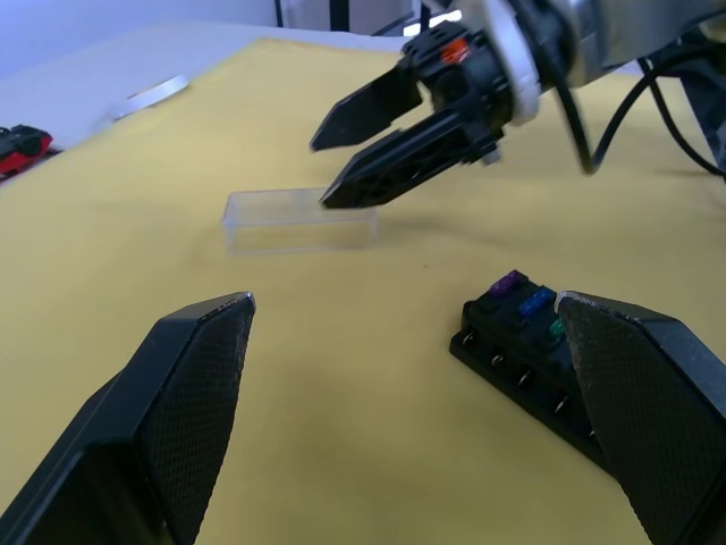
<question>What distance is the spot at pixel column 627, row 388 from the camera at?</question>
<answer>74 millimeters.</answer>
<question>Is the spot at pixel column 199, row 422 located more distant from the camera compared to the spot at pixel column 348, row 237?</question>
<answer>Nope.</answer>
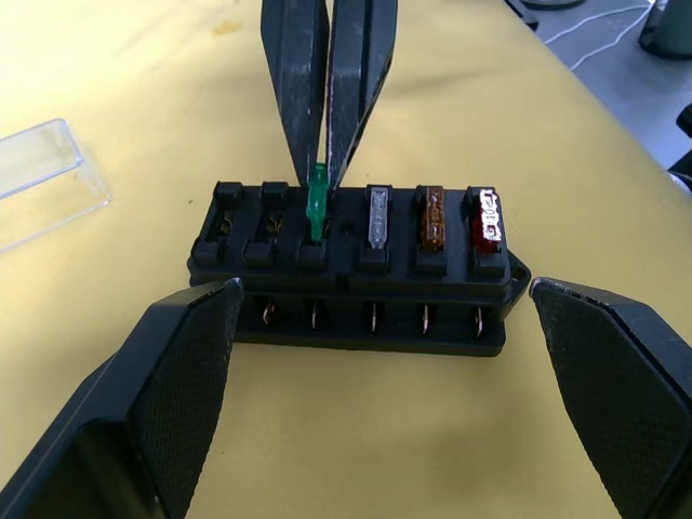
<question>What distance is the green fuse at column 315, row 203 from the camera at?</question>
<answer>122 millimeters.</answer>
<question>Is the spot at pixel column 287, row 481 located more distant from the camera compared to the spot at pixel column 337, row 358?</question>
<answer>Nope.</answer>
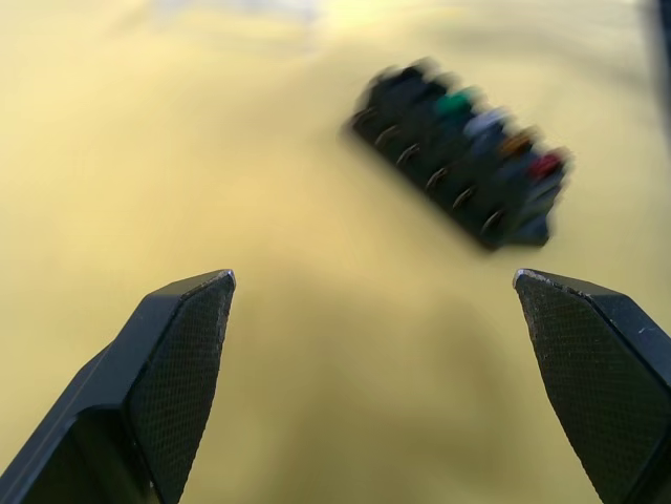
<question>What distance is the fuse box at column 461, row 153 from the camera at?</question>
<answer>171 millimeters.</answer>
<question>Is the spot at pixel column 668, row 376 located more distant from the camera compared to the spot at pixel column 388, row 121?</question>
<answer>Nope.</answer>
